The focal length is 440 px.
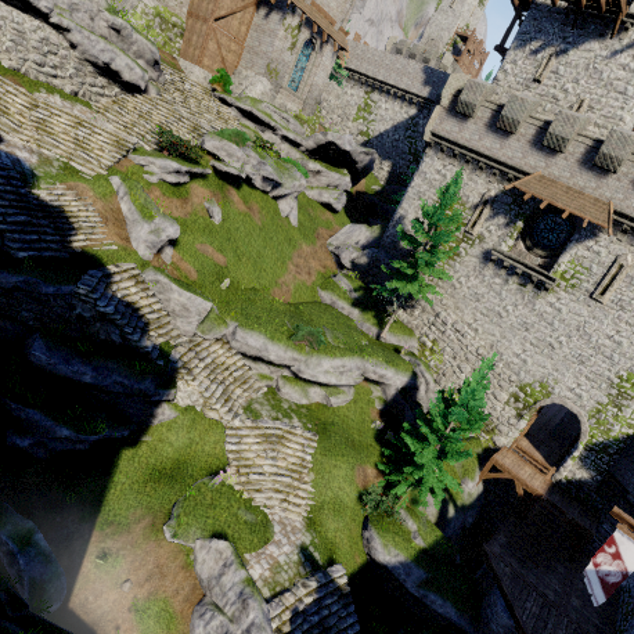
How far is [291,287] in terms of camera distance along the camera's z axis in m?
27.8

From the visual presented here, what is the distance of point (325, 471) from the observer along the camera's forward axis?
19.7 metres

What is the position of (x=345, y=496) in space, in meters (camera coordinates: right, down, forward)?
(1.31, 8.09, 19.33)

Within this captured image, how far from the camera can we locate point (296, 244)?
3044 centimetres

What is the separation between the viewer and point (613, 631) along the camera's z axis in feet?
57.0

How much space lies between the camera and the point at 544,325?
80.4 ft

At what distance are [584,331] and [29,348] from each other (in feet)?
84.0

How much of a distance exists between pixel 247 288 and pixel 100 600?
51.0 ft

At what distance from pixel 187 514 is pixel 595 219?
925 inches

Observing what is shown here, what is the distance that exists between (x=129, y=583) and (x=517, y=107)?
28.9 metres

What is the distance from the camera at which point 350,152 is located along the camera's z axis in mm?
36612

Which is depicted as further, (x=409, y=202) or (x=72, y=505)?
(x=409, y=202)

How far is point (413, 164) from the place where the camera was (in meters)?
44.5

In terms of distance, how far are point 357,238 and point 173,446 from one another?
2007 centimetres

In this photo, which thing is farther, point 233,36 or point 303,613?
point 233,36

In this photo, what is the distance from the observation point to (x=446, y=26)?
66516 millimetres

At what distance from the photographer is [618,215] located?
871 inches

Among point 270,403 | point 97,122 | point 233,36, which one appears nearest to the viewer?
point 270,403

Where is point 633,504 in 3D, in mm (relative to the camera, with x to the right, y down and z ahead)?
(16002, 9498, 20261)

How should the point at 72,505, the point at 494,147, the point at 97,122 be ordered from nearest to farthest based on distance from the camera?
the point at 72,505, the point at 97,122, the point at 494,147

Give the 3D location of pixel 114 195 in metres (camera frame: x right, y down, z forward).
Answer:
(-8.80, -5.24, 21.03)

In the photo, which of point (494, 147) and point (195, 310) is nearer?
point (195, 310)

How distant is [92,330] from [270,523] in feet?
32.7
